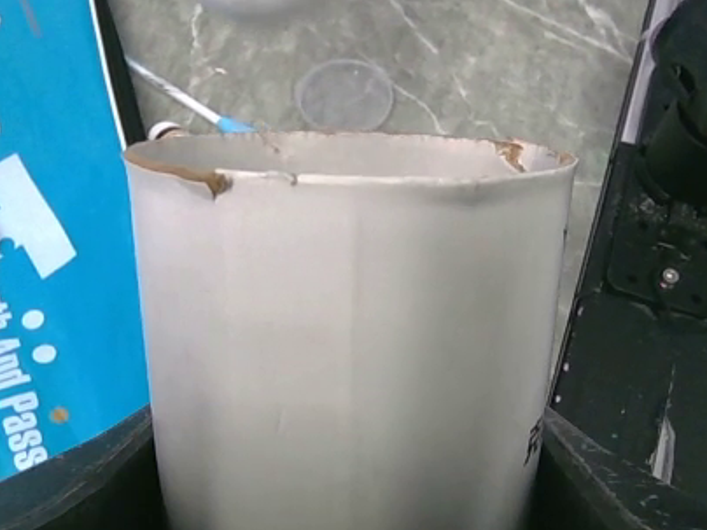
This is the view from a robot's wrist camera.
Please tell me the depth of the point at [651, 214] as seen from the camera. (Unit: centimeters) ~42.9 centimeters.
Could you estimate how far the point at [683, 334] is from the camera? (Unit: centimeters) ~39.6 centimeters.
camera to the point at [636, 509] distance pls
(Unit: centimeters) ~8.0 centimeters.
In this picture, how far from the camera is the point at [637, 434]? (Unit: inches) ~14.5 inches.
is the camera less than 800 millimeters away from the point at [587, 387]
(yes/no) Yes.
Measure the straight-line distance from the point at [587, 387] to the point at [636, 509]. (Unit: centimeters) ~32.1 centimeters.
